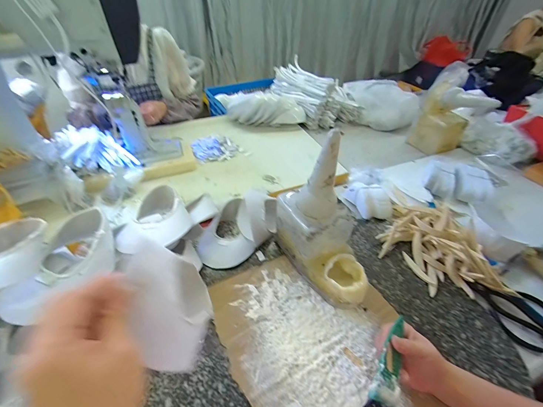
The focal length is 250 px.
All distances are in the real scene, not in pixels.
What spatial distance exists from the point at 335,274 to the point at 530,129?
0.77 metres

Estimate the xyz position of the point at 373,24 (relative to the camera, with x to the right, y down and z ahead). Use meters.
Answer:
(0.923, -1.616, 2.288)

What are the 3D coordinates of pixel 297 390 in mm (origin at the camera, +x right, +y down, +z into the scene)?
(36, 259, 349)

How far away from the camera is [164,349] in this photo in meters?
0.21

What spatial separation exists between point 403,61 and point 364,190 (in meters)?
2.33

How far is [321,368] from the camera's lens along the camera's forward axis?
0.37 meters

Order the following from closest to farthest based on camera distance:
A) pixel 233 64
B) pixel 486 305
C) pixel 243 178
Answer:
pixel 486 305, pixel 243 178, pixel 233 64

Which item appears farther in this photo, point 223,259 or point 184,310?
point 223,259

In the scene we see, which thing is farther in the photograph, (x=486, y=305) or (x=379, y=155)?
(x=379, y=155)

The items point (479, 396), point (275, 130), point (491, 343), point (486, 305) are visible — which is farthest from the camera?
point (275, 130)

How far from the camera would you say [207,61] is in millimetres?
1952

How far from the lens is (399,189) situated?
650 mm

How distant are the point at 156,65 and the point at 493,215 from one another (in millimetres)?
1158

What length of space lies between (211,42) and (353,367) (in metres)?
2.14

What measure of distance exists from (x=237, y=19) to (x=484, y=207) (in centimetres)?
200.1

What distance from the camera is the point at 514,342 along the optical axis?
413 millimetres

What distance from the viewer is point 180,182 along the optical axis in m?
0.71

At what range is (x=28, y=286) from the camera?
340 mm

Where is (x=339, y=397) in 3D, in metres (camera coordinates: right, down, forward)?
(0.093, 0.265, 0.344)

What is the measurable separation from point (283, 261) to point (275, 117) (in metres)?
0.60

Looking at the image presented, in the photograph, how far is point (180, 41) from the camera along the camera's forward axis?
1.85 meters

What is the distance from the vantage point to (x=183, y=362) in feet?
0.75

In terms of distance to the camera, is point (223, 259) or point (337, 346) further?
point (223, 259)
